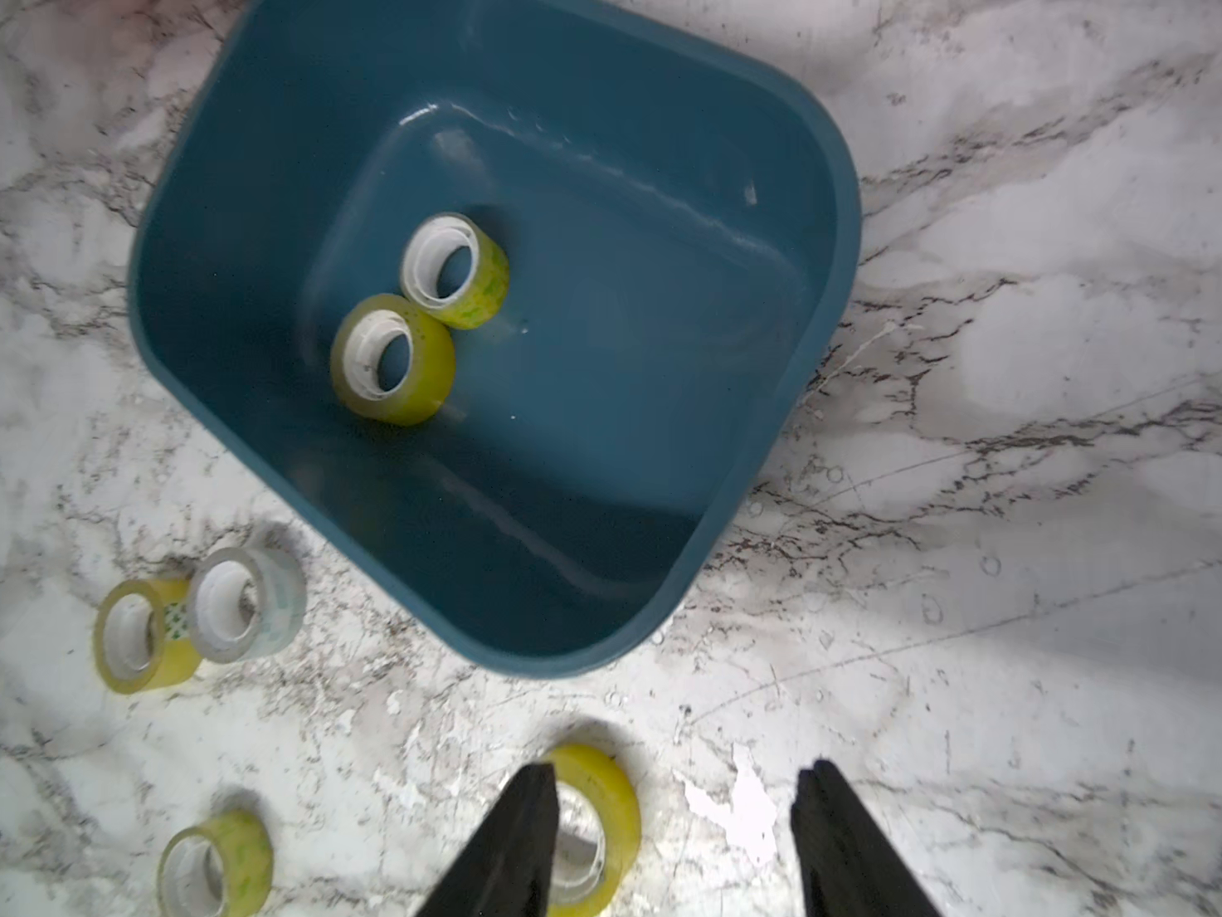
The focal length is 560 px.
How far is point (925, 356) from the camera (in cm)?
18.8
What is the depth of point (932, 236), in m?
0.192
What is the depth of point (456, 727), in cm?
22.2
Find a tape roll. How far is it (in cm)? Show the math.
Pixel: (388, 319)
Edge pixels: (337, 336), (450, 387)
Size in the image = sqrt((450 - 337)^2 + (387 - 336)^2) = 124 px
Real size: about 5.1 cm
Distance = focal length * real size / size in the image = 560 * 5.1 / 124 = 23.0 cm
